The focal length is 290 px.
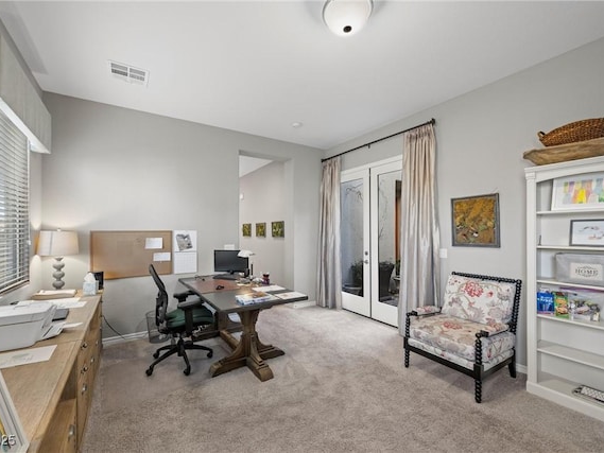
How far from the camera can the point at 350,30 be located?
210 cm

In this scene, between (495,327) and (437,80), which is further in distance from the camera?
(437,80)

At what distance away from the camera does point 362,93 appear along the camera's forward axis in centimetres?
329

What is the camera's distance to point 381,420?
2103 mm

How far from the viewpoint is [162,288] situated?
2760mm

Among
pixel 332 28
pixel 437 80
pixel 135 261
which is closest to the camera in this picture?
pixel 332 28

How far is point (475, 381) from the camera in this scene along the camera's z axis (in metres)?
2.45

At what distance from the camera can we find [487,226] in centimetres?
305

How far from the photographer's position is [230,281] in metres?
3.54

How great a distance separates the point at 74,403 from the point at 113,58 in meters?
2.71

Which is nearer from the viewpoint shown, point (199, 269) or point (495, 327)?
point (495, 327)

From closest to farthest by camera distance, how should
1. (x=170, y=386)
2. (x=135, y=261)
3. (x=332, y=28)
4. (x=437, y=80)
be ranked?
(x=332, y=28), (x=170, y=386), (x=437, y=80), (x=135, y=261)

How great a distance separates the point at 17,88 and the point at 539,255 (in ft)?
14.3

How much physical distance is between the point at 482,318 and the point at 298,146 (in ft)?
12.1

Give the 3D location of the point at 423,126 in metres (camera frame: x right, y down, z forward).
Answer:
(1.48, -1.23, 3.61)

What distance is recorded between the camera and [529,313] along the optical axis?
249 centimetres

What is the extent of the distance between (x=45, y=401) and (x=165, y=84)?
2.94m

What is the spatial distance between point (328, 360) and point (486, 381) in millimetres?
1432

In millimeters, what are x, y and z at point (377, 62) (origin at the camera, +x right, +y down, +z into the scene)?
(684, -1503, 2670)

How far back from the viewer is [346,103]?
3532 mm

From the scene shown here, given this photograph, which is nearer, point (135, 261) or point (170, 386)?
point (170, 386)

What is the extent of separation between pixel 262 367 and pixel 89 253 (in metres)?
2.43

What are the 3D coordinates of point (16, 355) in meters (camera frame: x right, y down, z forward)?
(-1.39, 0.63, 1.38)
